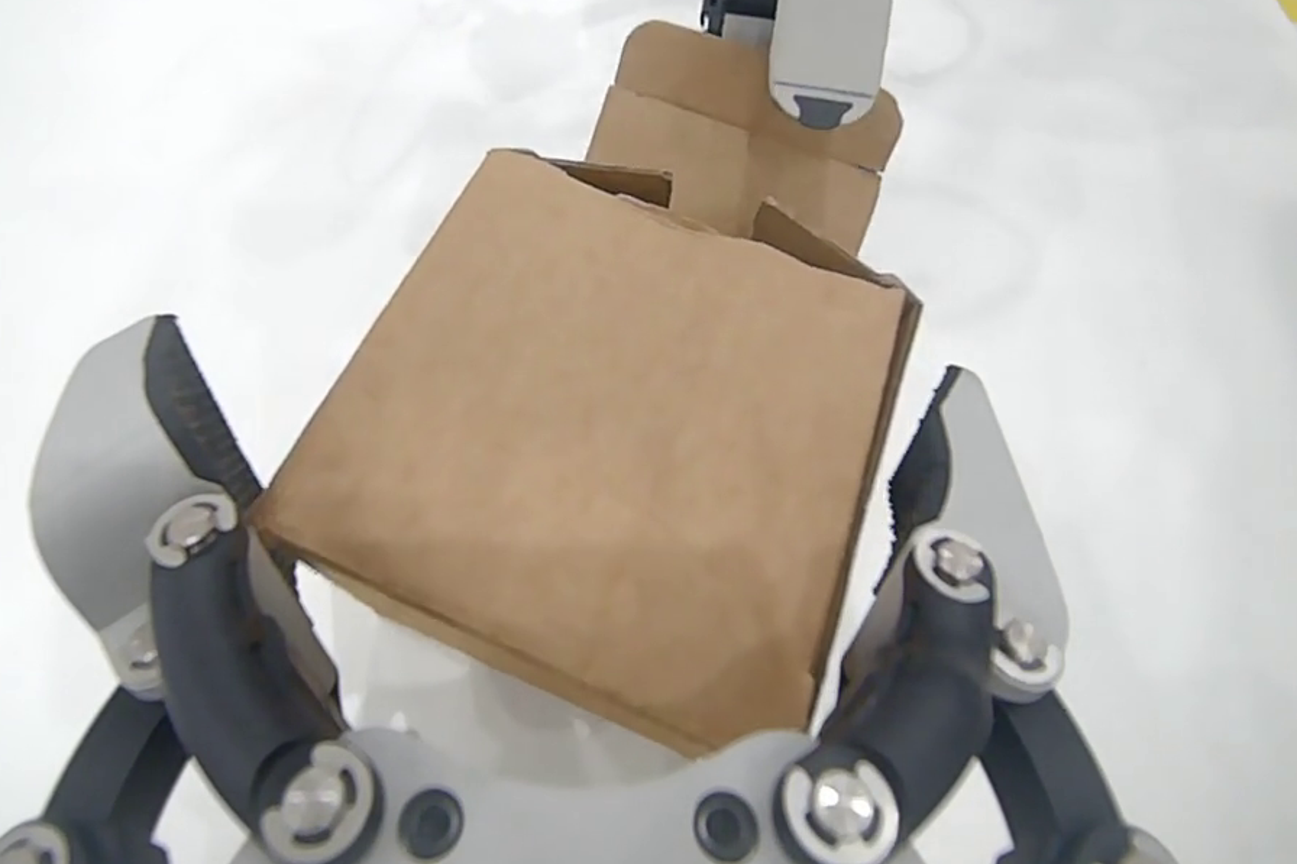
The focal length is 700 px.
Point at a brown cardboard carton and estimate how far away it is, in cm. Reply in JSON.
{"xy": [598, 445], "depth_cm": 10.2}
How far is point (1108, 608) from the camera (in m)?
0.170
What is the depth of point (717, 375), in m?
0.109
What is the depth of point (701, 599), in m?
0.090
